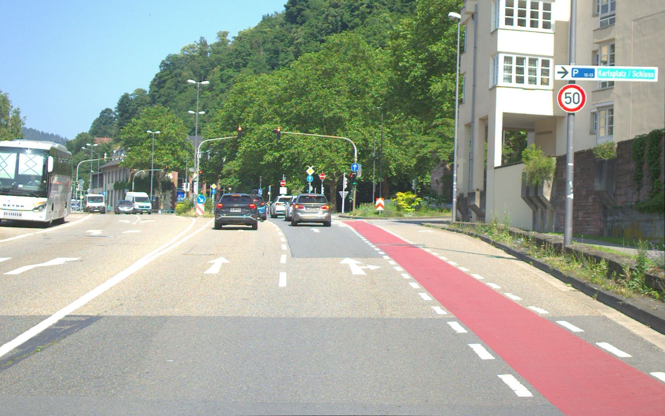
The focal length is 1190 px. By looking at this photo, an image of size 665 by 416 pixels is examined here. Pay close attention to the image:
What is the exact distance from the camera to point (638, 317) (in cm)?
1440

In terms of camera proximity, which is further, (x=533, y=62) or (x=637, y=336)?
(x=533, y=62)

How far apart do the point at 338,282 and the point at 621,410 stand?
11549 mm

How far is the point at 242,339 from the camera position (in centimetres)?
1223

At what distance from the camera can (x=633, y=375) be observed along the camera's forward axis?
9850 millimetres

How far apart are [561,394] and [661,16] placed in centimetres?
4195

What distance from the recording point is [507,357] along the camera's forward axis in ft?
36.1

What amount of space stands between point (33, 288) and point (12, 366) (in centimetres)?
818

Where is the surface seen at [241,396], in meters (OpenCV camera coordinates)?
(-0.67, 1.43, 8.88)

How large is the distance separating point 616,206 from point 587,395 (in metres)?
31.6

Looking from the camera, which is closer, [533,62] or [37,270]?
[37,270]

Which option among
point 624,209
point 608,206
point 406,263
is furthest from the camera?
point 608,206

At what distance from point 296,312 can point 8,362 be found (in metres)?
5.09

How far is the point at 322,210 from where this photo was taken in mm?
54469

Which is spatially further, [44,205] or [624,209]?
[44,205]

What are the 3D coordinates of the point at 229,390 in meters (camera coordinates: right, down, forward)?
(-0.77, 1.42, 9.07)

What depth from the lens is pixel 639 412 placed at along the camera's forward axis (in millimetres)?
8214

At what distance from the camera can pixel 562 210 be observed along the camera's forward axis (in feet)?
150

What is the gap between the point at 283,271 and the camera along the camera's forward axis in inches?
857

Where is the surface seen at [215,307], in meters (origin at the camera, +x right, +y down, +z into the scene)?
(-1.48, 1.33, 15.39)

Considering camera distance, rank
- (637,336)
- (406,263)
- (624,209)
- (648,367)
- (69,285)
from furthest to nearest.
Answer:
(624,209), (406,263), (69,285), (637,336), (648,367)

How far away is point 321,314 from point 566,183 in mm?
31878

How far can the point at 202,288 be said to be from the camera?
59.7ft
